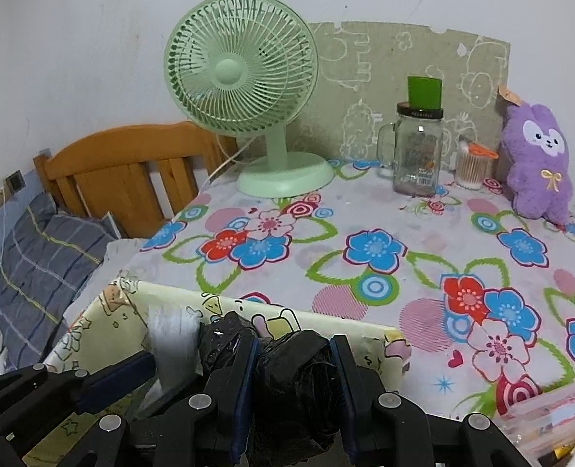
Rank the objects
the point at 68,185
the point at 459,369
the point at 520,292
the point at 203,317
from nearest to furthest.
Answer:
the point at 203,317 < the point at 459,369 < the point at 520,292 < the point at 68,185

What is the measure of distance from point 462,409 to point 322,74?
1.845 ft

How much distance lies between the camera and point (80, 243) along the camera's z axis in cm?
74.8

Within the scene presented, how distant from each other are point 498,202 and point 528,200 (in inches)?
2.38

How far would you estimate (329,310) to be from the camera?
0.890 ft

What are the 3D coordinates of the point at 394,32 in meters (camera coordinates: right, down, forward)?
(0.185, -0.367, 0.422)

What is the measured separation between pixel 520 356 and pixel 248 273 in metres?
0.297

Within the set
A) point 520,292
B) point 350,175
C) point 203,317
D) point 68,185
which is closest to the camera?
point 203,317

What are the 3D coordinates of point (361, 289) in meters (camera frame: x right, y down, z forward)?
(0.074, 0.056, 0.290)

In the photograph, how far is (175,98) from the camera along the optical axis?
397 mm

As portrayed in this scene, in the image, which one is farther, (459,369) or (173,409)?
(459,369)

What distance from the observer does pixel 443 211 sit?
0.398 metres

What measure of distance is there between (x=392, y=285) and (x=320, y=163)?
302 mm

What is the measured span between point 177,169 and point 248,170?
0.886 feet

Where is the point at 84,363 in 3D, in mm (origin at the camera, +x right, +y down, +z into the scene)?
(-138, 82, 152)

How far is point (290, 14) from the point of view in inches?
11.64

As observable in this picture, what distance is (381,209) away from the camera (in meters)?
0.416

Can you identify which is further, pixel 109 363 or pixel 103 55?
pixel 103 55

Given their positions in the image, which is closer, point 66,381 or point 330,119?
point 66,381

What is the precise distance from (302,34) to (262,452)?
1.309ft

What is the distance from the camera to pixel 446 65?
0.420 metres

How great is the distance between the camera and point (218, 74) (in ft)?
1.107

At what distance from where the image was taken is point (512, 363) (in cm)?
18.7
